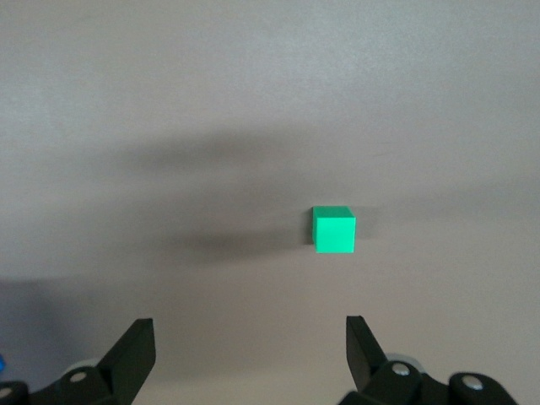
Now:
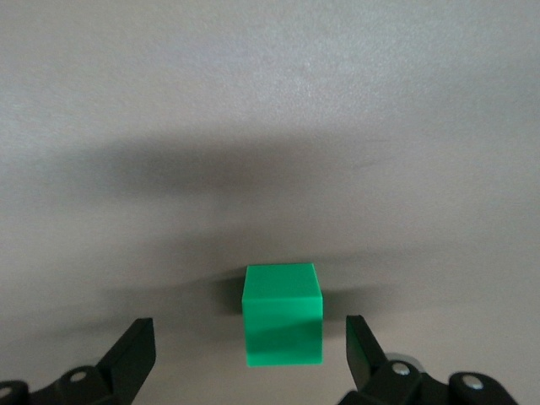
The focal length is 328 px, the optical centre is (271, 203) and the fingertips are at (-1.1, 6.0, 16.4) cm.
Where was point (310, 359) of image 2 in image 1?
[347, 249]
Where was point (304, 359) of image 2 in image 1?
[344, 249]
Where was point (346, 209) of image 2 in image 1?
[364, 177]
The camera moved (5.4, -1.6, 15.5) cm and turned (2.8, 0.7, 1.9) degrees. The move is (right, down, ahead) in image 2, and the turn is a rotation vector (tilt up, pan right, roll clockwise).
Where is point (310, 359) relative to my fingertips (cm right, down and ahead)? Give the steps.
Match in image 1: (347, 249)
Lens distortion: small
With the camera's turn undone = (347, 249) rotated by (-2.8, -0.7, -1.9) degrees = (345, 263)
Parallax in y = 263 - 359 = -96 px
Pixels from centre = 263 - 203 = 60 px
Depth = (focal length × move down - pixels from centre × move ahead) / parallax = (328 × (-1.6) - 60 × 15.5) / (-96) = (-524.8 - 930) / (-96) = -1454.8 / (-96) = 15.2 cm
Right of the camera = (x - centre x) × depth / focal length = (310 - 271) × 15.2 / 328 = 1.8 cm
Down from the camera = (y - centre y) × depth / focal length = (359 - 203) × 15.2 / 328 = 7.2 cm
Offset = (right, down, depth) - fingertips = (1.8, 7.2, 15.2) - (-1.1, 6.0, 16.4) = (2.9, 1.2, -1.2) cm
Between the fingers? maybe
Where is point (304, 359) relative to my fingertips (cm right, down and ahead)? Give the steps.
Match in image 1: (344, 249)
Lens distortion: small
With the camera's turn undone = (344, 249) rotated by (-2.8, -0.7, -1.9) degrees = (342, 263)
Parallax in y = 263 - 359 = -96 px
Pixels from centre = 263 - 203 = 60 px
Depth = (focal length × move down - pixels from centre × move ahead) / parallax = (328 × (-1.6) - 60 × 15.5) / (-96) = (-524.8 - 930) / (-96) = -1454.8 / (-96) = 15.2 cm
Right of the camera = (x - centre x) × depth / focal length = (304 - 271) × 15.2 / 328 = 1.5 cm
Down from the camera = (y - centre y) × depth / focal length = (359 - 203) × 15.2 / 328 = 7.2 cm
Offset = (right, down, depth) - fingertips = (1.5, 7.2, 15.2) - (-1.1, 6.0, 16.4) = (2.6, 1.2, -1.2) cm
Between the fingers? maybe
